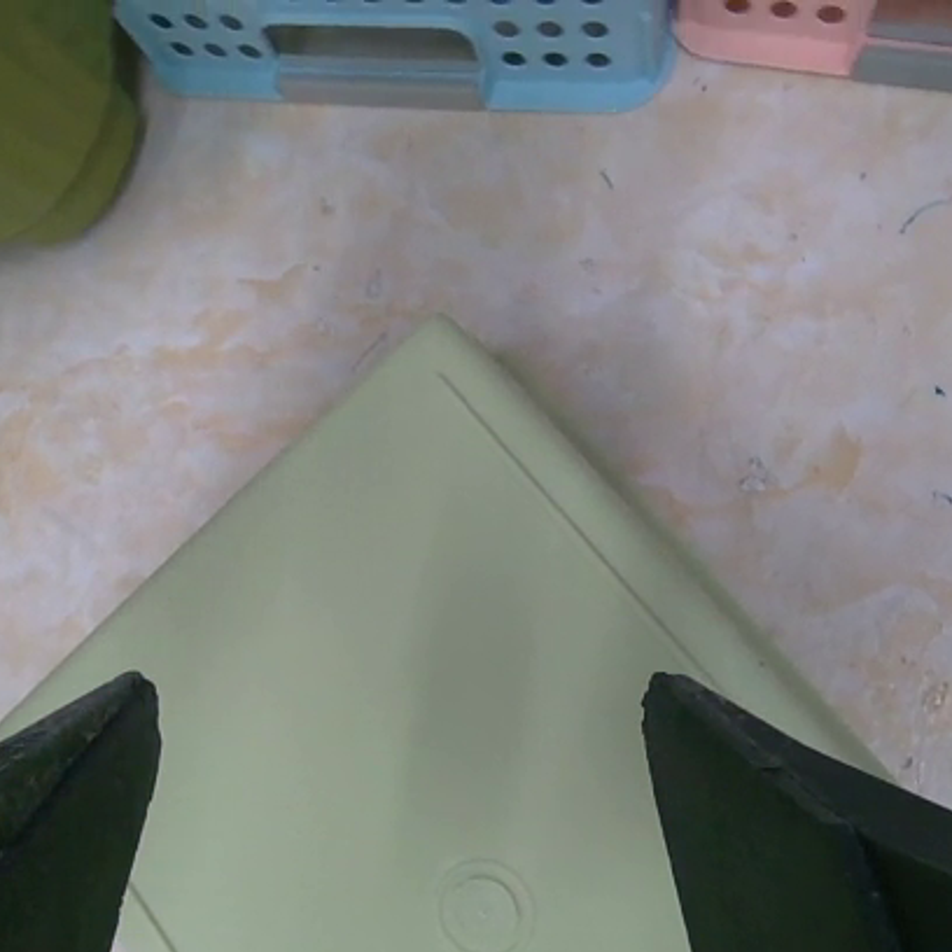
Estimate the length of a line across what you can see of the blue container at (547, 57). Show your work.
Physical size ≈ 19.5 cm
Opposite edges: (150, 56), (673, 56)
Size in pixels = 673 - 150 = 523 px
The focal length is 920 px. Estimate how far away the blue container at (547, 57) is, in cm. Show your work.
Distance = focal length · physical size / size in pixels = 920 · 19.5 / 523 = 34.3 cm
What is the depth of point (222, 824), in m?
0.257
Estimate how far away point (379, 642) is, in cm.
24.8
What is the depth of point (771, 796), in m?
0.099
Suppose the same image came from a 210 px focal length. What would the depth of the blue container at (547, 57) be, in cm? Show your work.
Distance = focal length · physical size / size in pixels = 210 · 19.5 / 523 = 7.8 cm
